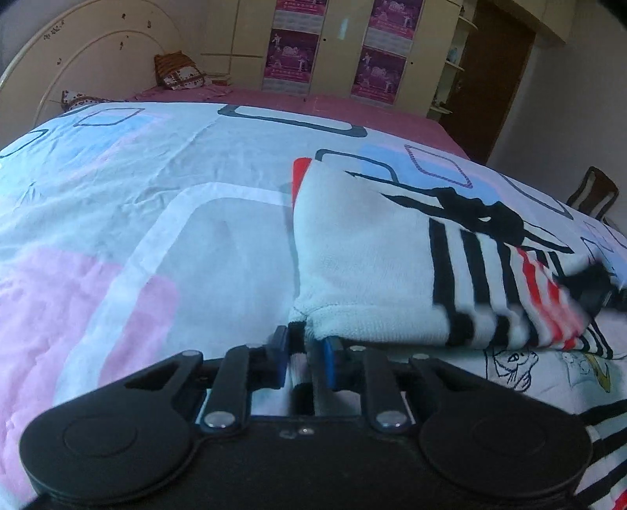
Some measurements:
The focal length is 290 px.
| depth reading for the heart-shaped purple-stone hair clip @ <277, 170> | can't see any heart-shaped purple-stone hair clip |
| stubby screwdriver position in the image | no stubby screwdriver in this image |
